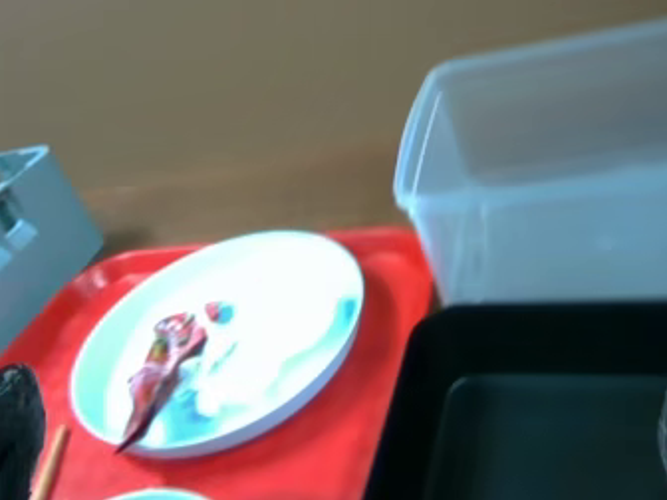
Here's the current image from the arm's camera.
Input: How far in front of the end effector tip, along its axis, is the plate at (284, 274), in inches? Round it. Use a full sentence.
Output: Ignoring sideways offset, the plate at (284, 274) is ahead of the fingertips along the gripper's axis by 12 in.
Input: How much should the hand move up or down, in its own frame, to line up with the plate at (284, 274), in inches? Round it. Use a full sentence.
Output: The TCP, moving up or down in the end effector's frame to center on the plate at (284, 274), needs to go 7 in down.
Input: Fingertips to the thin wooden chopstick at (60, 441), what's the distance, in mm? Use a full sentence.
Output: From the fingertips, the distance to the thin wooden chopstick at (60, 441) comes to 341 mm.
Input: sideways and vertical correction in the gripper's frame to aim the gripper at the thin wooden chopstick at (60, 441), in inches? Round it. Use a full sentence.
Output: The in-plane displacement from the gripper axis to the thin wooden chopstick at (60, 441) amounts to 7 in left and 9 in down.
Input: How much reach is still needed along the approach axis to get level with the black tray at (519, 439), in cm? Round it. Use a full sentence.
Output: Projected onto the approach axis, the distance from the fingertips to the black tray at (519, 439) comes to 14 cm.
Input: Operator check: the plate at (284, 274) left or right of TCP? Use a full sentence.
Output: The side of the gripper that the plate at (284, 274) is on is the left.
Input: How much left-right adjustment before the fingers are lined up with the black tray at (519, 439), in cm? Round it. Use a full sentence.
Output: The side offset from the fingertips to the black tray at (519, 439) works out to 7 cm right.
